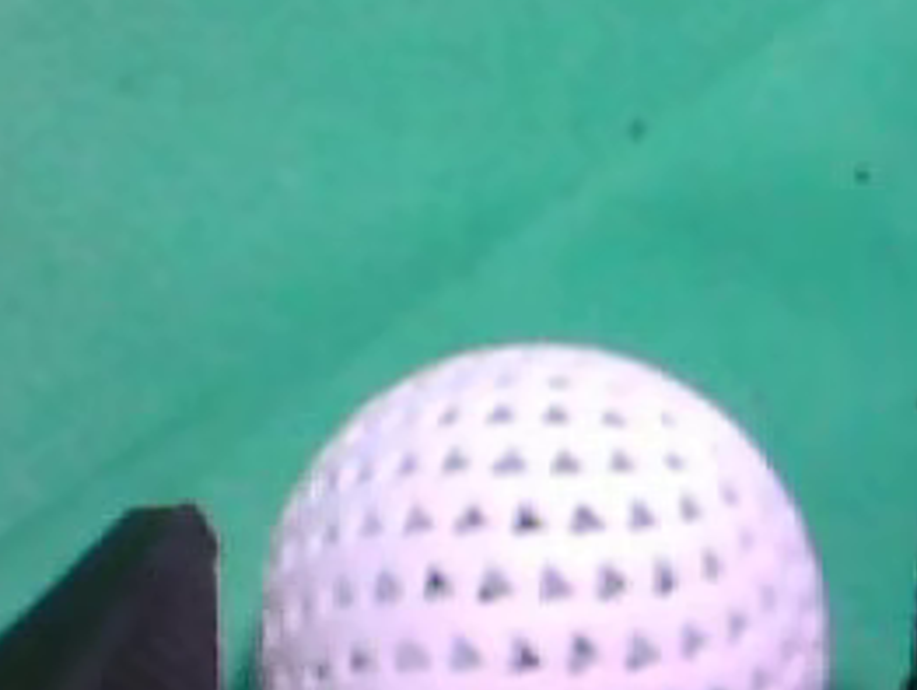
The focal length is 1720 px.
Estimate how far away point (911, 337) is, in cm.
14.8
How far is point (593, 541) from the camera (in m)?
0.107
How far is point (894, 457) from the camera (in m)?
0.148
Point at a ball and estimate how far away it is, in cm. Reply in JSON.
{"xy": [544, 628], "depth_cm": 10.4}
